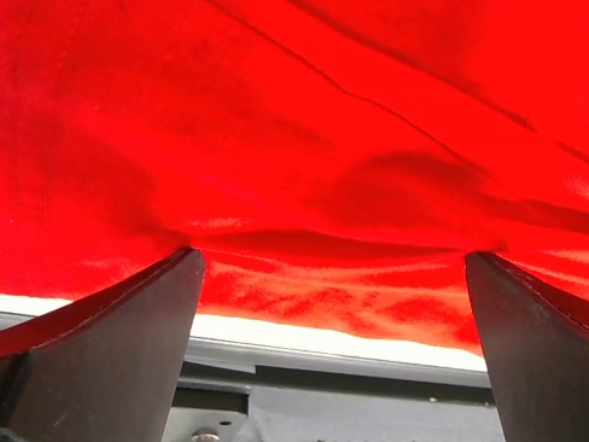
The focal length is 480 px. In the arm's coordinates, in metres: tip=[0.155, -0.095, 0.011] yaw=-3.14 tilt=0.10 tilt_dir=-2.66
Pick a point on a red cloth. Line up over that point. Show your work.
Red cloth: at (342, 96)
Where the gripper would land: (331, 251)
Error right in the image ≈ 0.002 m
Error up in the image ≈ 0.061 m
Image right, in the arm's axes = (cos(yaw), sin(yaw)) = (cos(-3.14), sin(-3.14)) = (-1.000, -0.002)
Image up, in the arm's axes = (-sin(yaw), cos(yaw)) = (0.002, -1.000)
Move = error right · image right + error up · image up = 0.002 · (-1.000, -0.002) + 0.061 · (0.002, -1.000) = (-0.002, -0.061) m
Goal = tip + move = (0.155, -0.095) + (-0.002, -0.061) = (0.153, -0.156) m
Length of the move = √((-0.002)² + (-0.061)²) = 0.061 m
Already lined up (within 0.02 m)? 0.061 ≥ 0.02, so no
